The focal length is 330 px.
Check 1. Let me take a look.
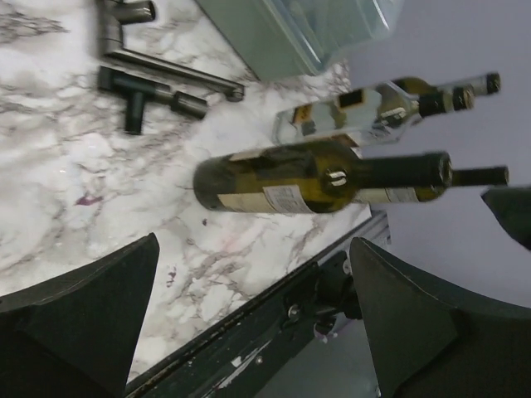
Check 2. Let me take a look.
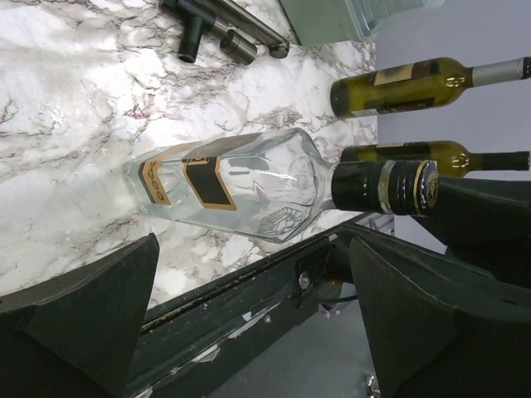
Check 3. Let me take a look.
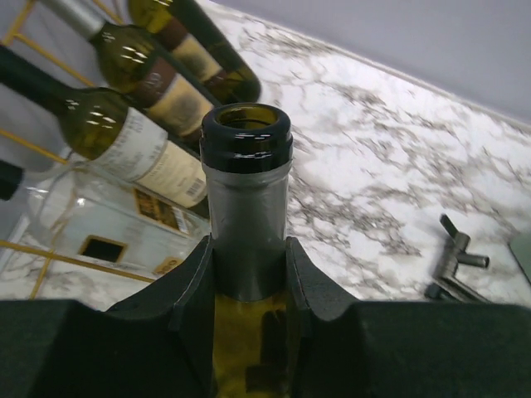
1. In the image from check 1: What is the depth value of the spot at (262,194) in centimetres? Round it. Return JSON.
{"result_cm": 34}
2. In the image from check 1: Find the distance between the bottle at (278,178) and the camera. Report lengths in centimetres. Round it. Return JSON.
{"result_cm": 32}
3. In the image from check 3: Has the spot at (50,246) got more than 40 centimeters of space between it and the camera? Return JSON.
{"result": false}
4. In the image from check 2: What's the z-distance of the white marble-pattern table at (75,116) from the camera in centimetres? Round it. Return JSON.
{"result_cm": 29}
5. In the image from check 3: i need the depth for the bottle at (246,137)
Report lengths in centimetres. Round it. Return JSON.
{"result_cm": 9}
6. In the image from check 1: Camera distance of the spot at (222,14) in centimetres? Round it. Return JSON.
{"result_cm": 42}
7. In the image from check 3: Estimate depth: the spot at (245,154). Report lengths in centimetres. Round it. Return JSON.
{"result_cm": 9}
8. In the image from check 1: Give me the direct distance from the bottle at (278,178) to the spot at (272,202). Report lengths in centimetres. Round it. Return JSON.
{"result_cm": 3}
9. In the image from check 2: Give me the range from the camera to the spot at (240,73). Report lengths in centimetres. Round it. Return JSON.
{"result_cm": 43}
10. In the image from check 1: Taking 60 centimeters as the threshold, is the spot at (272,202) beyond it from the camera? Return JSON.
{"result": false}
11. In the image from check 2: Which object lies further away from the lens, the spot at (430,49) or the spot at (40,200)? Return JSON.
{"result": "spot at (430,49)"}
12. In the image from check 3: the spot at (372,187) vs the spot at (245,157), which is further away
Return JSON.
{"result": "spot at (372,187)"}
